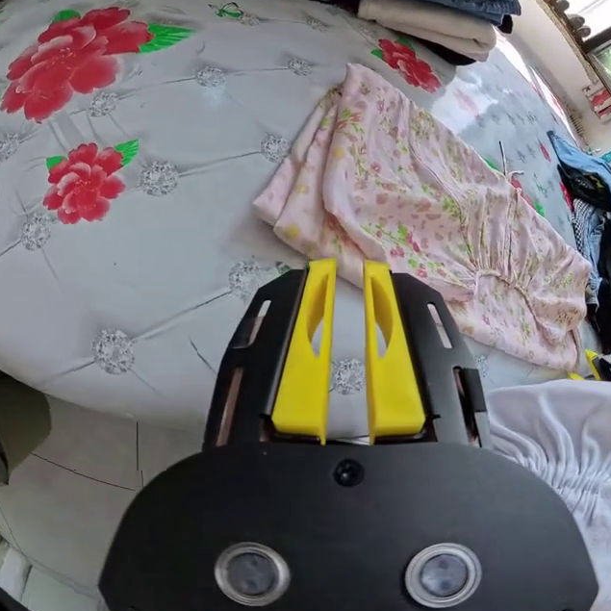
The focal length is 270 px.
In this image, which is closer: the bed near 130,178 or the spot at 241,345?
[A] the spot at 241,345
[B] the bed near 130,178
A
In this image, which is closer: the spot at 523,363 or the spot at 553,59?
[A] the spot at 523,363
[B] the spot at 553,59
A
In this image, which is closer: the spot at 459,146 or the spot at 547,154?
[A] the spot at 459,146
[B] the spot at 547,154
A
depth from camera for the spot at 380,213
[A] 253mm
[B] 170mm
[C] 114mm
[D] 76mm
A
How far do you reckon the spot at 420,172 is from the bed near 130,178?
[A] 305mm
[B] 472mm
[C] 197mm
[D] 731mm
A
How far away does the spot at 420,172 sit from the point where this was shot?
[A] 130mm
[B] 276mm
B
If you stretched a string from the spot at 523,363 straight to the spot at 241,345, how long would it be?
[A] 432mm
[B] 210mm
A
